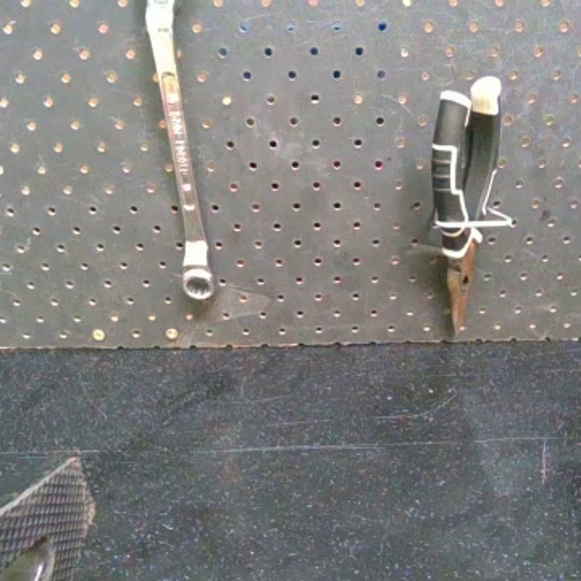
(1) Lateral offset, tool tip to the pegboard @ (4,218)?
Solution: left 8.8 in
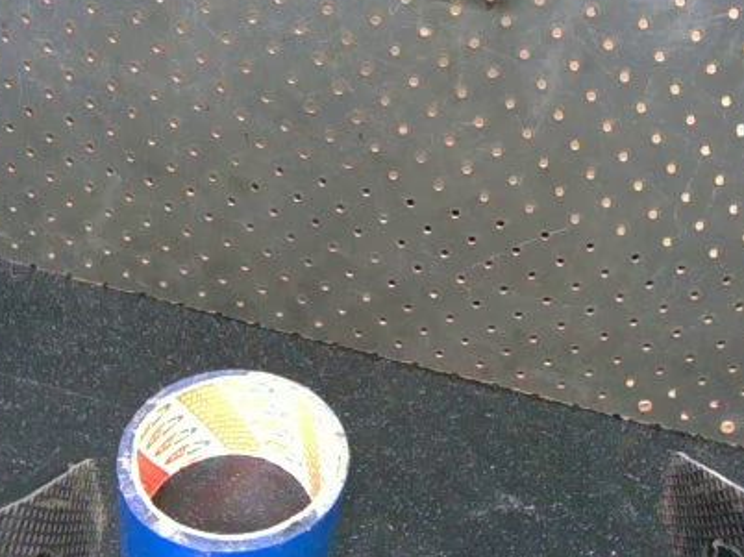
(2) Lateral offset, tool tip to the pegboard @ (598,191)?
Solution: right 4.3 in
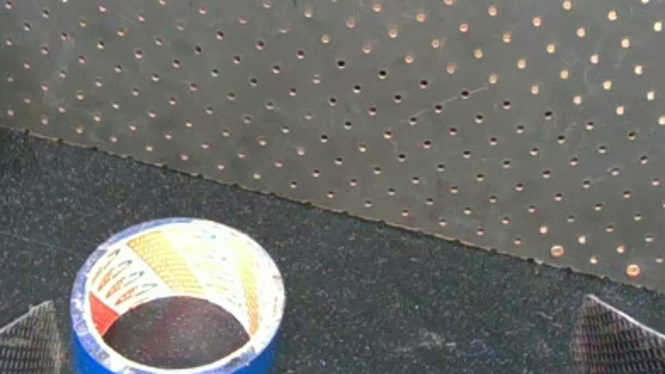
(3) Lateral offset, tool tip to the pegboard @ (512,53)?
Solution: right 4.2 in
